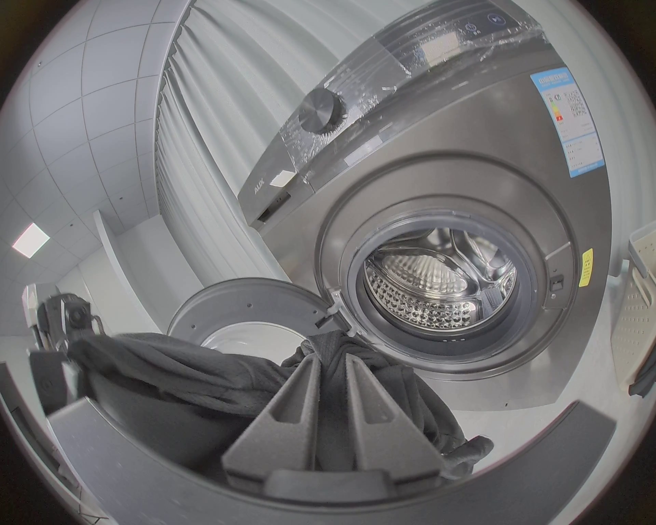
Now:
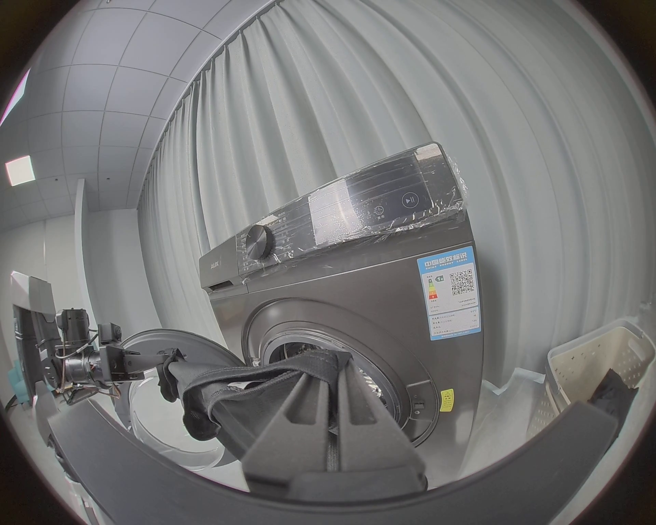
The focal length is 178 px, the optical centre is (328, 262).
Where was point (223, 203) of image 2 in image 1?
[242, 157]
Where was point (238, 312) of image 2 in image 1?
[304, 229]
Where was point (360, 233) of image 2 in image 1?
[463, 47]
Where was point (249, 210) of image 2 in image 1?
hidden
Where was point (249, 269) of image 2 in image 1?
[311, 154]
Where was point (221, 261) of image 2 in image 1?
[267, 176]
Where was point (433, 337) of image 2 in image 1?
[571, 173]
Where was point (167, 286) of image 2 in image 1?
[213, 268]
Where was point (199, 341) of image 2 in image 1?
[262, 283]
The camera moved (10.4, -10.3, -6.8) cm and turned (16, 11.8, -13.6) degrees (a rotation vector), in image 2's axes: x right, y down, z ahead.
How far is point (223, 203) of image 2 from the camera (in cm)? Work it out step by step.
Match in image 1: (242, 157)
Lens distortion: too large to triangulate
Depth by eye ≈ 96.0 cm
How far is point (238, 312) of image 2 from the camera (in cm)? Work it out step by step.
Match in image 1: (304, 229)
Lens distortion: too large to triangulate
Depth by eye ≈ 38.1 cm
